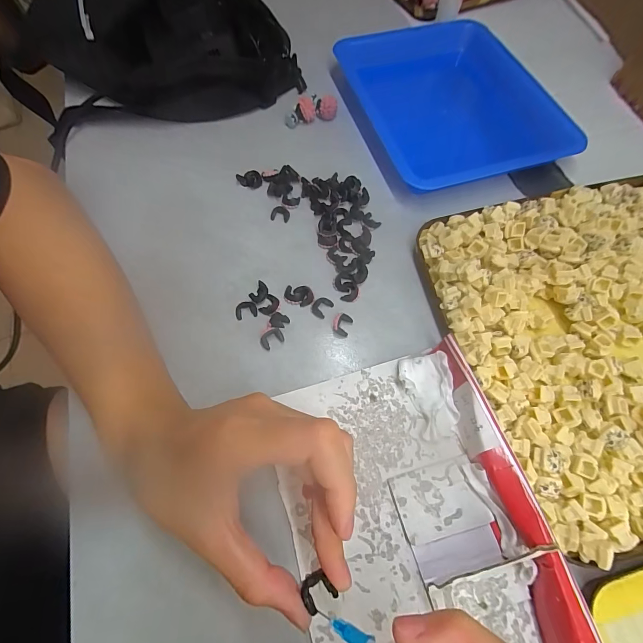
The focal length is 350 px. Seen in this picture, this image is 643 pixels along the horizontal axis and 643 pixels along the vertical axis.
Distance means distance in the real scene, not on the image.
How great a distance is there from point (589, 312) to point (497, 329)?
0.195ft

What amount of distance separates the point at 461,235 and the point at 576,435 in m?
0.151

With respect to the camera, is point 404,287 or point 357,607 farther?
point 404,287

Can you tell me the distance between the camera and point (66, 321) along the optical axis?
8.09 inches

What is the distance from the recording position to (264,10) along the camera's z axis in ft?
1.222

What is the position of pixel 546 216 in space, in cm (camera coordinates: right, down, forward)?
(17.0, -7.9, 26.5)

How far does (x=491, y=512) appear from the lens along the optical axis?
0.202 meters

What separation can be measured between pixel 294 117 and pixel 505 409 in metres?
0.312

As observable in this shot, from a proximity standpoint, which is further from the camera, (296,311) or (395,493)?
(296,311)

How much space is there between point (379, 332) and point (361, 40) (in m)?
0.317

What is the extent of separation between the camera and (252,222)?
29.8 centimetres

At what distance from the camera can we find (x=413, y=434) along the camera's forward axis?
8.89 inches

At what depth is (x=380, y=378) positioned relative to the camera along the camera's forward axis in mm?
240

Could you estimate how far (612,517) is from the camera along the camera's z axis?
0.640 feet

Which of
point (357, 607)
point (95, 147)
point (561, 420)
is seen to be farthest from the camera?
point (95, 147)

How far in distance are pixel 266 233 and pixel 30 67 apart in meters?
0.312

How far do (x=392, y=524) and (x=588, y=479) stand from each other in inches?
4.61

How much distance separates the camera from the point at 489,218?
26.5 centimetres

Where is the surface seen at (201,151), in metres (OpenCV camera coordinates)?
(-0.114, -0.162, 0.334)

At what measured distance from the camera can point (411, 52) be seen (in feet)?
1.233

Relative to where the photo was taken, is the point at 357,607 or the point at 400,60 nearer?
the point at 357,607

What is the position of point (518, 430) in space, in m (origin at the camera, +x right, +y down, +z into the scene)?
(0.121, 0.067, 0.216)

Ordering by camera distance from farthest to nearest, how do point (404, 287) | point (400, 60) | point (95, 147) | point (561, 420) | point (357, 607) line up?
point (400, 60) → point (95, 147) → point (404, 287) → point (561, 420) → point (357, 607)
